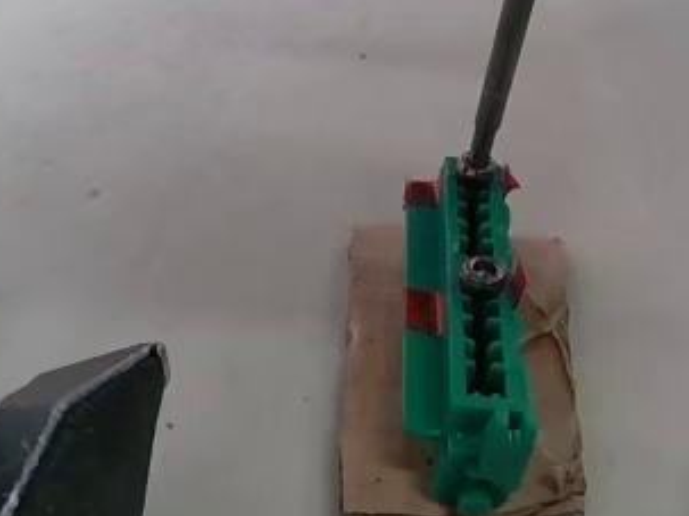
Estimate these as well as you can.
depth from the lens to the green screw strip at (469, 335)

~99 mm

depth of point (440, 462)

~94 mm

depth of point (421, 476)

~99 mm

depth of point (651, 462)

~102 mm

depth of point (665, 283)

~124 mm

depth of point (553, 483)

~97 mm

